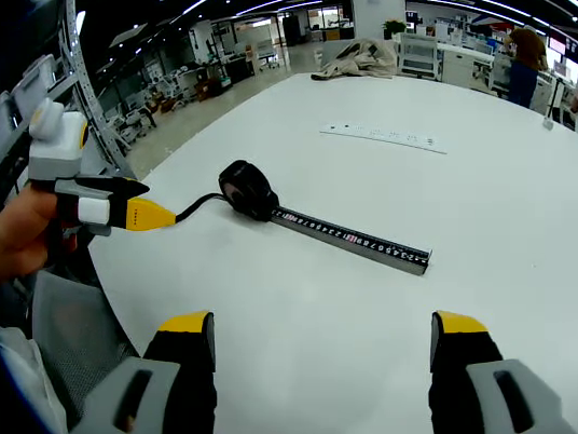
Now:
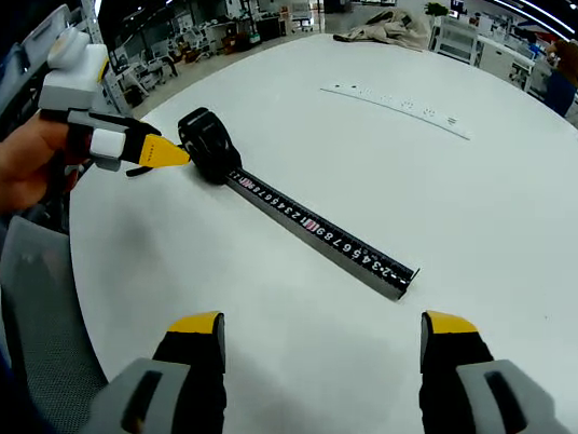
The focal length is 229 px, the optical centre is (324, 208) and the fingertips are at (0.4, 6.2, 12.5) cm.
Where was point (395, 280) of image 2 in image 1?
[418, 261]
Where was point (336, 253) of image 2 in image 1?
[375, 252]
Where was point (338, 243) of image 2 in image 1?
[374, 246]
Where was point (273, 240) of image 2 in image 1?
[320, 256]
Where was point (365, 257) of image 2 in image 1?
[394, 251]
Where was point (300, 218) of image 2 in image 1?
[342, 235]
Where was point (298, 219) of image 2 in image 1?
[341, 236]
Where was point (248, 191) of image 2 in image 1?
[293, 223]
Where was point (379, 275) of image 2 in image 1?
[407, 261]
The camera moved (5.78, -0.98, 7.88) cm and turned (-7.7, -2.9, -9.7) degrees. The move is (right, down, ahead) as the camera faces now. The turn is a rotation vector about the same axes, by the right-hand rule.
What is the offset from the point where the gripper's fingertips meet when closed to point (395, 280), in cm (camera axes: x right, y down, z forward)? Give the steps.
Same point in image 1: (418, 261)
Lens distortion: too large to triangulate
Depth by eye: about 17.2 cm
Right of the camera: about 5.7 cm
Down from the camera: about 5.8 cm
Offset = (right, down, depth) - fingertips = (5.7, 5.8, 17.2) - (0.4, 6.2, 12.5) = (5.3, -0.4, 4.7) cm
Is that point where the fingertips would close? no
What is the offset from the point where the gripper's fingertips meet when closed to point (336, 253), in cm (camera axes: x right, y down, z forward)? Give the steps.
Same point in image 1: (375, 252)
Lens distortion: small
Corrected for the turn = (375, 252) rotated by (7.7, 2.9, 9.7) degrees = (381, 230)
Shift in x = 381 - 336 = 45 px
Pixels from centre = 381 - 324 = 57 px
Depth = (focal length * move right - pixels from centre * move ahead) / shift = (229 * 5.78 - 57 * 7.88) / 45 = (1323.62 - 449.16) / 45 = 874.46 / 45 = 19.4 cm
Right of the camera = (x - centre x) * depth / focal length = (336 - 324) * 19.4 / 229 = 1.0 cm
Down from the camera = (y - centre y) * depth / focal length = (253 - 208) * 19.4 / 229 = 3.8 cm
Offset = (right, down, depth) - fingertips = (1.0, 3.8, 19.4) - (0.4, 6.2, 12.5) = (0.6, -2.4, 6.9) cm
Is that point where the fingertips would close? no
